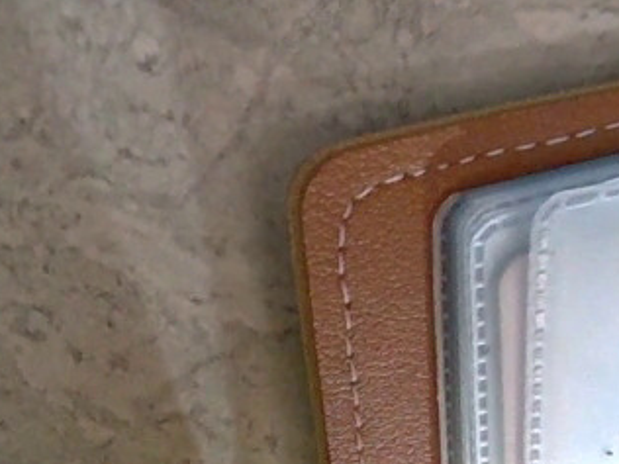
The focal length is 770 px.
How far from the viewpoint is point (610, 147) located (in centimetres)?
8.0

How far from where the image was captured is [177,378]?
79 millimetres

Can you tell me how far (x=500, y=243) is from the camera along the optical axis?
79mm

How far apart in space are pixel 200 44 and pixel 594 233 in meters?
0.044

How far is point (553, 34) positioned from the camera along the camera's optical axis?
3.00 inches

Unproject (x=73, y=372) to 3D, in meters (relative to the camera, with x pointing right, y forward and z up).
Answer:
(-0.024, 0.075, -0.014)

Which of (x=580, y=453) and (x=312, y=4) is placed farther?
(x=580, y=453)

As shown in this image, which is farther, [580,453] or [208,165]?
[580,453]

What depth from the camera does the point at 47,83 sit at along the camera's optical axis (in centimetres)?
6.5

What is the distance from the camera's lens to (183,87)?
68 mm

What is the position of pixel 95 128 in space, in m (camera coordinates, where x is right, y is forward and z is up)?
(-0.019, 0.067, 0.009)

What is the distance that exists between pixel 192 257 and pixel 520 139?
0.108ft

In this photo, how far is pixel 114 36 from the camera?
6.5 centimetres

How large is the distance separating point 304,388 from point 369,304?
1.3 cm

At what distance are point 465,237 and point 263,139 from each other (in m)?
0.022

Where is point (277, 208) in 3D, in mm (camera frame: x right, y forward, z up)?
(-3, 75, 2)

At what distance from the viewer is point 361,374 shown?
8.1 cm

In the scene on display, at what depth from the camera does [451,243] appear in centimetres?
7.8
